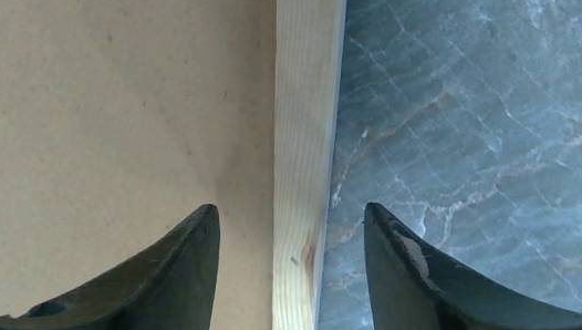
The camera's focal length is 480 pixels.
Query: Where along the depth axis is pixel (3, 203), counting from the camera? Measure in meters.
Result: About 0.198 meters.
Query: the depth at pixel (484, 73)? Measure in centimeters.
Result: About 14.2 centimeters.
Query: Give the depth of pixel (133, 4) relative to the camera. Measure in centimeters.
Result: About 14.6 centimeters.
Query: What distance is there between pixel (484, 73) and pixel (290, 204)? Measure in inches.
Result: About 3.0 inches.
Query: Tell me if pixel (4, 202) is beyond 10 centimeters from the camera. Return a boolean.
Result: True
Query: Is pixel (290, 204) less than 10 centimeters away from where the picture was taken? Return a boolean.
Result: False
